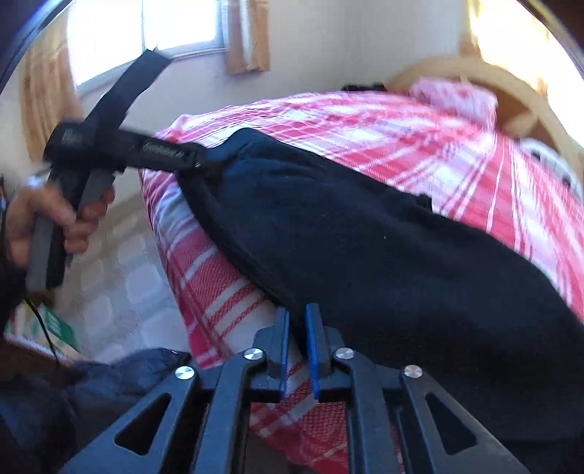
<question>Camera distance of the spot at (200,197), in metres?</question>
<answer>about 0.192 m</answer>
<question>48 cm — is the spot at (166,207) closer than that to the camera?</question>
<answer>yep</answer>
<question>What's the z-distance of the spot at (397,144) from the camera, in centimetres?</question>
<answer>about 33.9 cm</answer>
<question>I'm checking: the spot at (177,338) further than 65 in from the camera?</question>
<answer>nope</answer>
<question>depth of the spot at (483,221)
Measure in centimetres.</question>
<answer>about 18.5 cm</answer>
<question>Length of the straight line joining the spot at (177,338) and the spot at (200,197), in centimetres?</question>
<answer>about 77.6 cm</answer>
